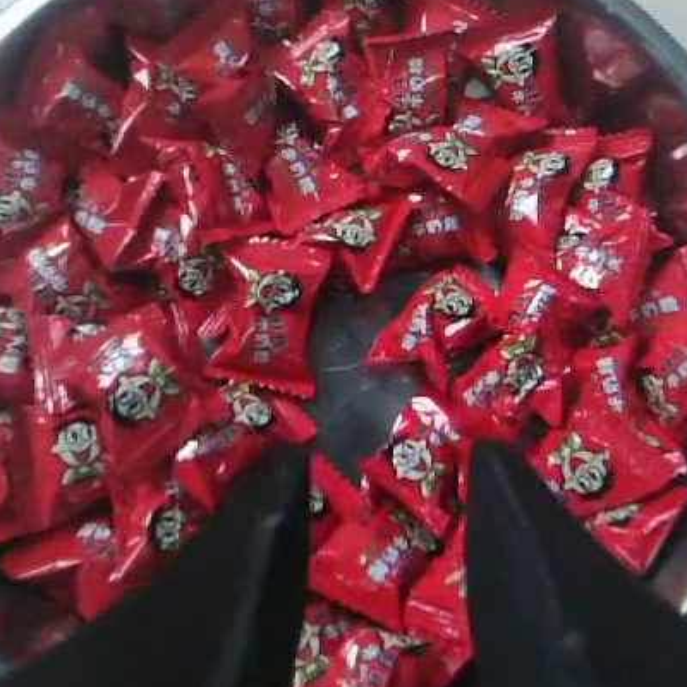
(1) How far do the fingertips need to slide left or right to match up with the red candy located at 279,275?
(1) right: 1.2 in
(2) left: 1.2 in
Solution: (2)
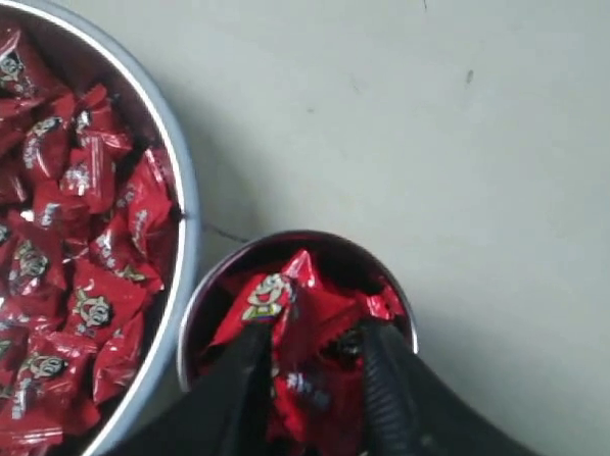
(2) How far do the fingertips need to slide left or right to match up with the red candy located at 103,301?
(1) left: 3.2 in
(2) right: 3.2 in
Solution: (1)
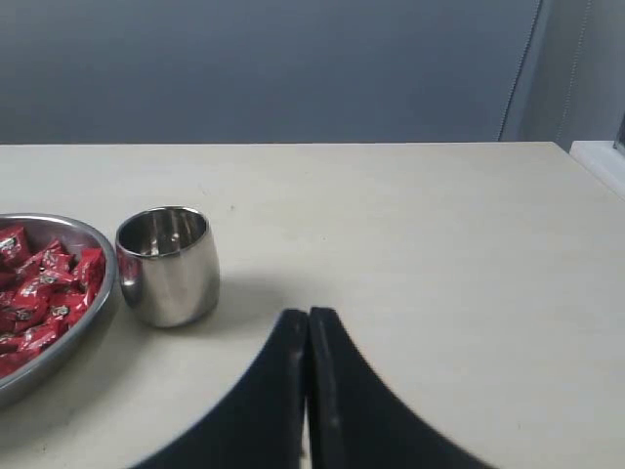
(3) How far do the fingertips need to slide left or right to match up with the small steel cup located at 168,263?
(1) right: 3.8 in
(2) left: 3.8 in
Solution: (2)
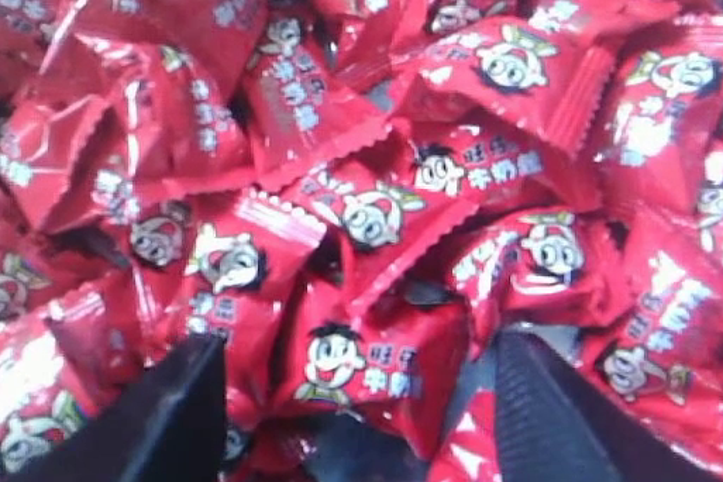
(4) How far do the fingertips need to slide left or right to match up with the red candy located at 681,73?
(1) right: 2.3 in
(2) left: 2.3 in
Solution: (1)
